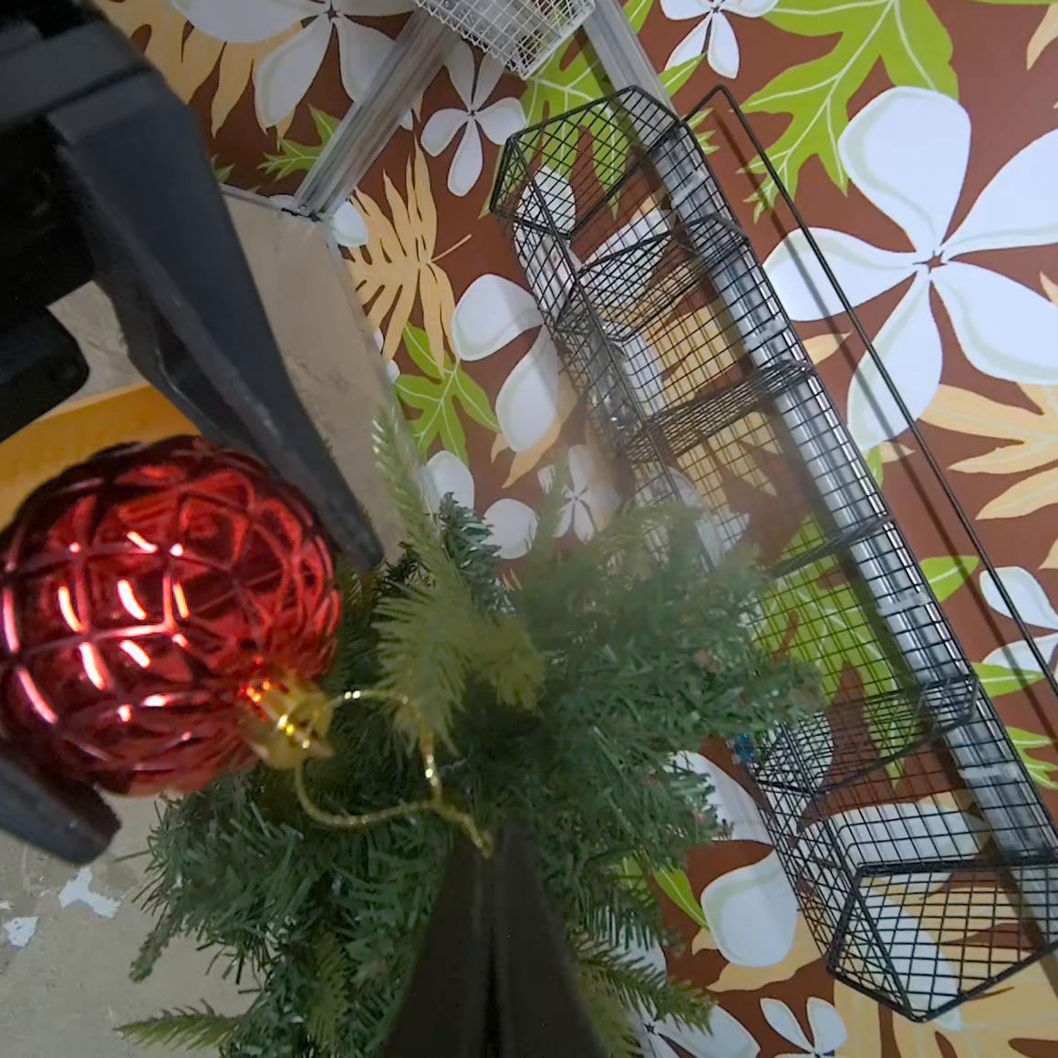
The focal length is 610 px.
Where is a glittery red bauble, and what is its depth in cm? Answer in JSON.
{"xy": [158, 592], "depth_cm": 8.6}
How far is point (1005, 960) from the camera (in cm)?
44.2
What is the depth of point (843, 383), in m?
0.470
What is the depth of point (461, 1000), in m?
0.062
